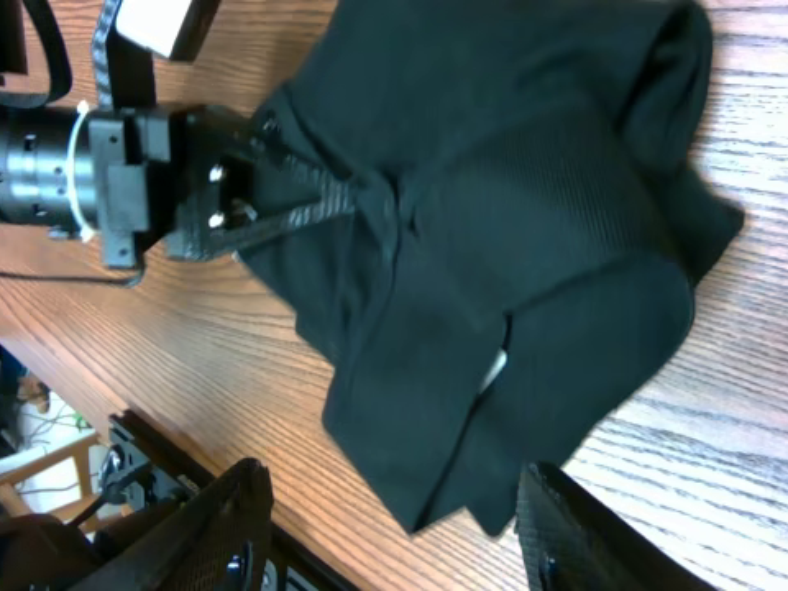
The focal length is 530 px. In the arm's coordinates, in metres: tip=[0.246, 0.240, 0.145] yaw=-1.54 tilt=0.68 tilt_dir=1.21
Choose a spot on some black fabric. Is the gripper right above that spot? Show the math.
Black fabric: pixel (498, 112)
Going straight down, the gripper lands at: (605, 335)
Error right in the image ≈ -0.044 m
Error up in the image ≈ 0.083 m
Image right, in the arm's axes = (cos(yaw), sin(yaw)) = (cos(-1.54), sin(-1.54)) = (0.031, -1.000)
Image up, in the arm's axes = (-sin(yaw), cos(yaw)) = (1.000, 0.031)
Move = error right × image right + error up × image up = -0.044 × (0.031, -1.000) + 0.083 × (1.000, 0.031) = (0.082, 0.047) m
Target = tip + move = (0.246, 0.240) + (0.082, 0.047) = (0.328, 0.287) m
Length of the move = √(0.082² + 0.047²) = 0.095 m
Lined up (within 0.02 m)? 0.095 ≥ 0.02, so no
